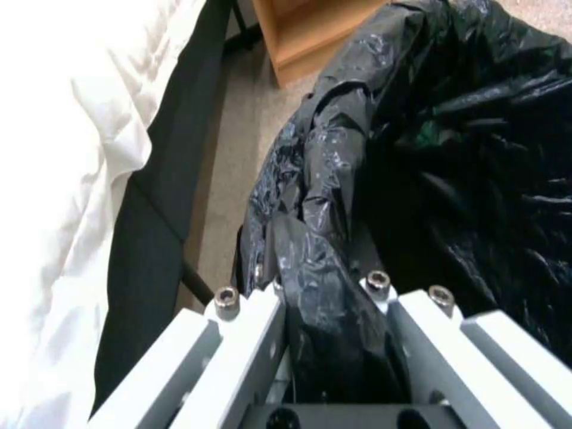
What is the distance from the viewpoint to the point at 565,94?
0.151m

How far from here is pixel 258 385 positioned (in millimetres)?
77

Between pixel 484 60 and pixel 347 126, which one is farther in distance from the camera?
pixel 484 60

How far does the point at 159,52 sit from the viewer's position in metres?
0.401

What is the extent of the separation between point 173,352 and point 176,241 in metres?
0.382

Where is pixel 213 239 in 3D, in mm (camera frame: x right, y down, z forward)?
(-178, 47, 729)

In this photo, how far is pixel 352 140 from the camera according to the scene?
0.115 metres

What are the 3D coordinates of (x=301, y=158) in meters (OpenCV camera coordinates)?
(0.008, -0.019, 0.134)

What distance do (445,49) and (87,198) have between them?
0.266 m

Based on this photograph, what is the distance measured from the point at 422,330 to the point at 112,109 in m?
0.291

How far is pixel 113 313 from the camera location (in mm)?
298

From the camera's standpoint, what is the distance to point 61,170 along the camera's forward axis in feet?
0.708

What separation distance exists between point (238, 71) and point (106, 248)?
0.999m

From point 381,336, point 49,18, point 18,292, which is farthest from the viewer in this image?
point 49,18

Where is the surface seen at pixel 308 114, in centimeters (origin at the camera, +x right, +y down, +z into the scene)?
(1.1, -3.4, 13.4)

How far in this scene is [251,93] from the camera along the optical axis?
40.52 inches

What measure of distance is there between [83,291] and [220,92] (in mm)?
985

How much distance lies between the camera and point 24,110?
19.8 cm

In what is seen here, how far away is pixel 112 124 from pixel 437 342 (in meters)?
0.294

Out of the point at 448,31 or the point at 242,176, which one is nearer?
the point at 448,31

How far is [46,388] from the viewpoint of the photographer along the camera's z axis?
0.578ft

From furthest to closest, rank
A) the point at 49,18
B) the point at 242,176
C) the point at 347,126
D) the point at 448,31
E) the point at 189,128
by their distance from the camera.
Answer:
the point at 242,176
the point at 189,128
the point at 49,18
the point at 448,31
the point at 347,126

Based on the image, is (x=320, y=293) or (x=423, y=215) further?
(x=423, y=215)
